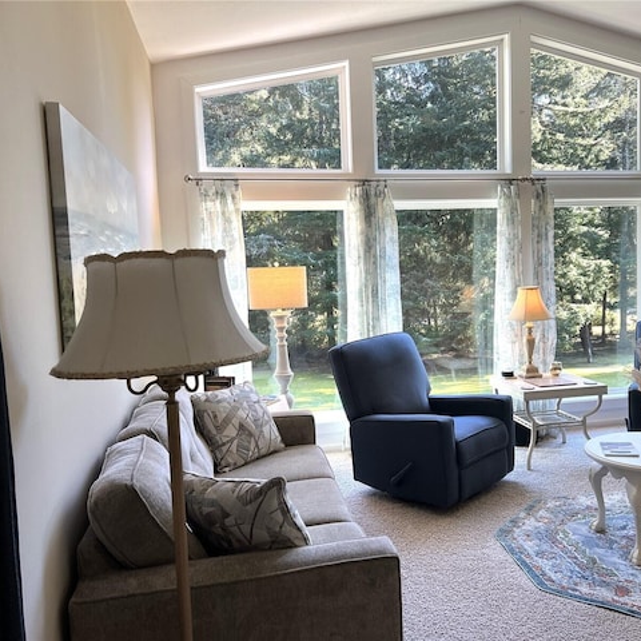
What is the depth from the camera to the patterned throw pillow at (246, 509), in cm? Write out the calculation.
Edges: (187, 521), (304, 521)
True size parallel to the image plane ≈ 33.7 cm
Size in the image = 304 − 187 = 117 px
Focal length ≈ 610 px
Depth = focal length × true size ÷ size in the image = 610 × 33.7 ÷ 117 = 175.7 cm
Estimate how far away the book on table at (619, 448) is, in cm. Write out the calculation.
Edges: (600, 449), (636, 449)
True size parallel to the image plane ≈ 17.3 cm
Size in the image = 636 − 600 = 36 px
Depth = focal length × true size ÷ size in the image = 610 × 17.3 ÷ 36 = 293.1 cm
